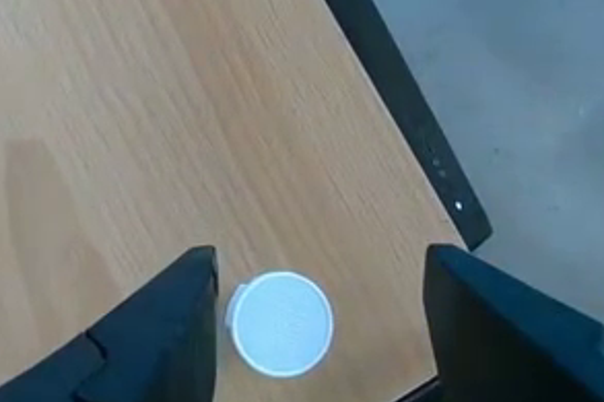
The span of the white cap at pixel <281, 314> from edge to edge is 2.6 cm.
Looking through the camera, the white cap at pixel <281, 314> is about 16.9 cm away.
